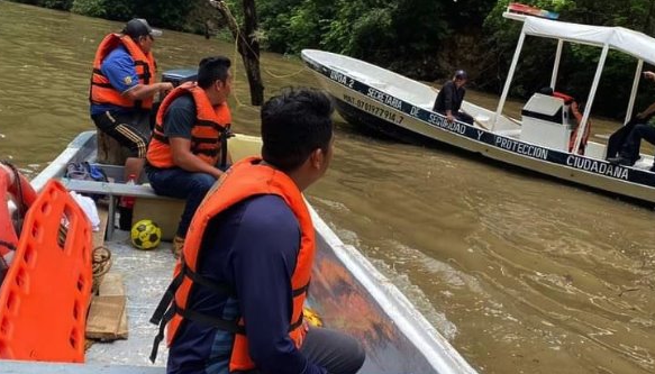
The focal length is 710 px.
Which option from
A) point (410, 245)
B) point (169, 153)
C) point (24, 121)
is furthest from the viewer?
point (24, 121)

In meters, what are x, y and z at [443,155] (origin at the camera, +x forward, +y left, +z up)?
(11.60, -1.89, 0.51)

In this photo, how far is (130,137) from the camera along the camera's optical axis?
553 centimetres

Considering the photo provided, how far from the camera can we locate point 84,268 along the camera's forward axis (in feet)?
11.9

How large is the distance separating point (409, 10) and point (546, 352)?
18.8 metres

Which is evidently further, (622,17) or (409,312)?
(622,17)

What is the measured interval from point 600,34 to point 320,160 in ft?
30.1

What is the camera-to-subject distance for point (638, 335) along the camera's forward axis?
5571mm

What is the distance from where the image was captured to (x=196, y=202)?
4.32m

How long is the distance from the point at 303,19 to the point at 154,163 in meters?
21.1

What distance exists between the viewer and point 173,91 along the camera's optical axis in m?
4.43

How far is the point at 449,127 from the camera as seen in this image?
11.3 metres

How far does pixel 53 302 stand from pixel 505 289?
423 cm

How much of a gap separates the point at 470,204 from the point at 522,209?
70 centimetres

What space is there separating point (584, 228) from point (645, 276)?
1541 millimetres

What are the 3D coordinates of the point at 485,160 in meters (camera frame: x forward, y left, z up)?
(11.33, -2.53, 0.43)

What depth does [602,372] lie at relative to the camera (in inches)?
193

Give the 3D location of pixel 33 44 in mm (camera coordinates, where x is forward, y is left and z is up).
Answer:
(19320, 8098, 3922)

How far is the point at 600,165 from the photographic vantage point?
9.98m

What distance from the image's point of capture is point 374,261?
21.5ft

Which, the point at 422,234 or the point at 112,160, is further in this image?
the point at 422,234

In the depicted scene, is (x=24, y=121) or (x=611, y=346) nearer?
(x=611, y=346)

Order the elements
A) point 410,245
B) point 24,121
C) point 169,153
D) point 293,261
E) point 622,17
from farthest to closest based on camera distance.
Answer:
point 622,17, point 24,121, point 410,245, point 169,153, point 293,261
